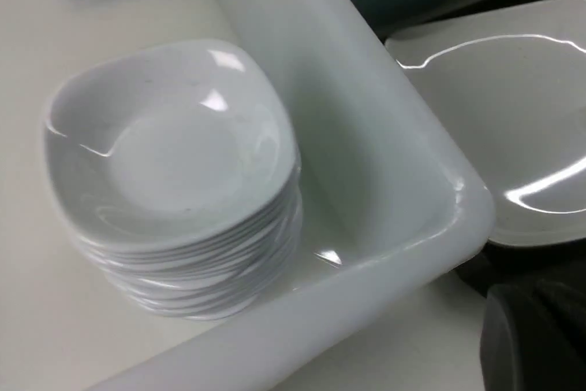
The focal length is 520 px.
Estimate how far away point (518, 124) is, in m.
0.465
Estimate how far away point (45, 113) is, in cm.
27.6
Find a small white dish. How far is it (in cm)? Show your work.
Position in the image: (170, 148)
Opposite edges: (51, 185), (284, 110)
Size in the image = sqrt((284 - 51)^2 + (185 - 110)^2) = 245 px
Real size: about 12.7 cm
Distance from the camera = focal length * real size / size in the image = 520 * 12.7 / 245 = 27.0 cm
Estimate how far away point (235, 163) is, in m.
0.295
